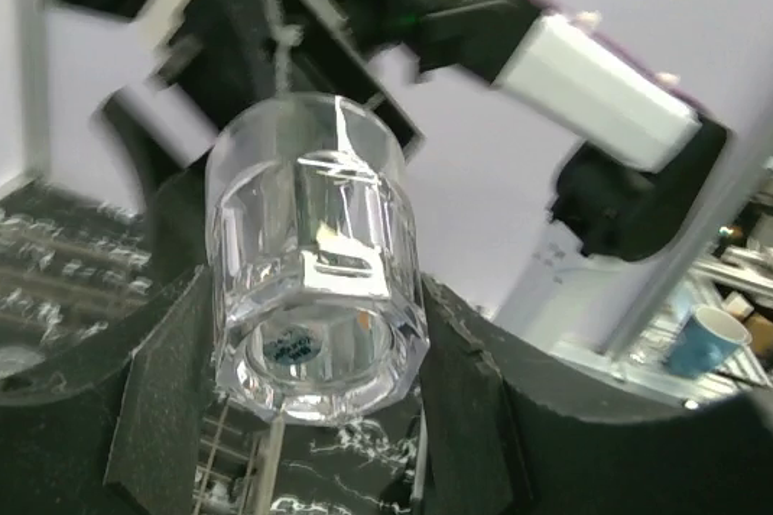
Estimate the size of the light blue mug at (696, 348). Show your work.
Real size: about 13.0 cm
Edges: (672, 373), (730, 315)
Size in the image = sqrt((730 - 672)^2 + (373 - 315)^2) = 82 px
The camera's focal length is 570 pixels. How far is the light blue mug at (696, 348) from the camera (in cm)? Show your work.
Depth = focal length * real size / size in the image = 570 * 13.0 / 82 = 90.4 cm
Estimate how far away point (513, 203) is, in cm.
84.1
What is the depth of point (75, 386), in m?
0.07
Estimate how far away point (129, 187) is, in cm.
98.1
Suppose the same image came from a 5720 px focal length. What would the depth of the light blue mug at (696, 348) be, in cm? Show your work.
Depth = focal length * real size / size in the image = 5720 * 13.0 / 82 = 906.8 cm
